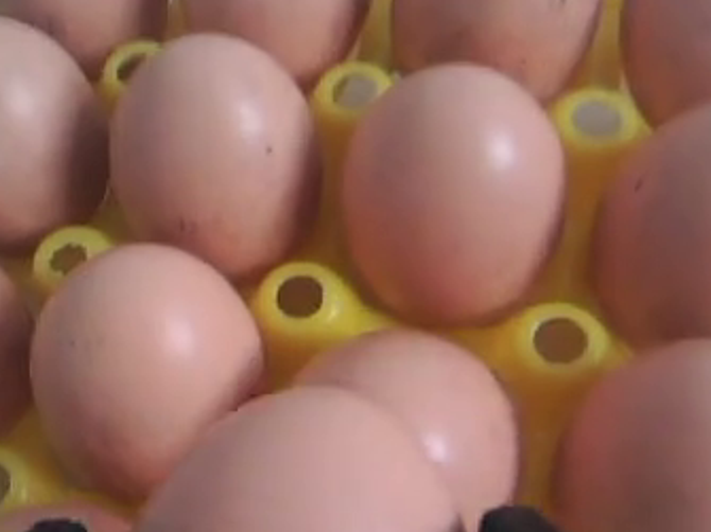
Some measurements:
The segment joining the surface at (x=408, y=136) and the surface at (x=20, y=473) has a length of 91 millimetres.
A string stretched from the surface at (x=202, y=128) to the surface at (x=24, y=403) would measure 64 millimetres.
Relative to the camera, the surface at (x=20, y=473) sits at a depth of 184 millimetres.
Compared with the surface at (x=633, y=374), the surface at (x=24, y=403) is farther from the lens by 32 millimetres.
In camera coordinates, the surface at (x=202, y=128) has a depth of 187 millimetres.
